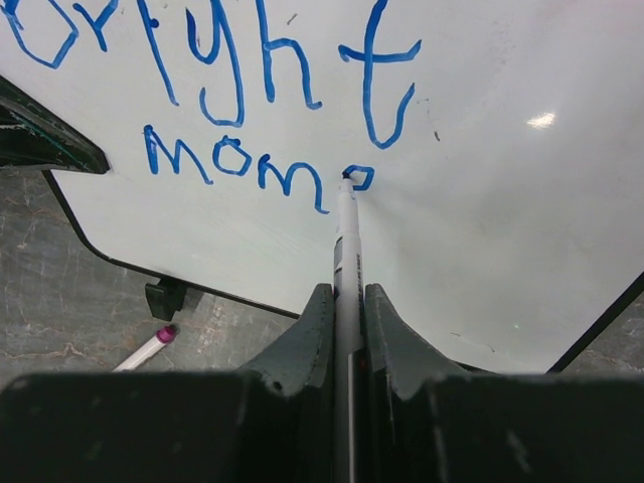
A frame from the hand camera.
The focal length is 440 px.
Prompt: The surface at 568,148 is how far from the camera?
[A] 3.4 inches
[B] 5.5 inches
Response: B

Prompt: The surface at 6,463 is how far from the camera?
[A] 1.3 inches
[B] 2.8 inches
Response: A

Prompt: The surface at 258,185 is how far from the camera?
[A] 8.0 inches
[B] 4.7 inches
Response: A

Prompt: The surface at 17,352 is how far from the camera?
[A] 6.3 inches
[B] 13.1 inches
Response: B

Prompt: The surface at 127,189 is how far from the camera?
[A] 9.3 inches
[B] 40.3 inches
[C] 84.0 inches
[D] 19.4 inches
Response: A

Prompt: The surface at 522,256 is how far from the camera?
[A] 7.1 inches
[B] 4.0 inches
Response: A

